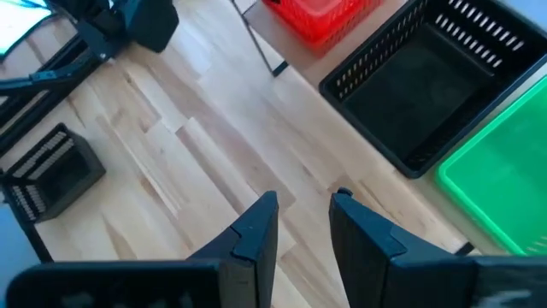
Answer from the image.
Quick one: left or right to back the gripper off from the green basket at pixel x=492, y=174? Left
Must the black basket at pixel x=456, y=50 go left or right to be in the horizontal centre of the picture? Left
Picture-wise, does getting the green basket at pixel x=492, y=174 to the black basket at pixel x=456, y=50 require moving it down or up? Up
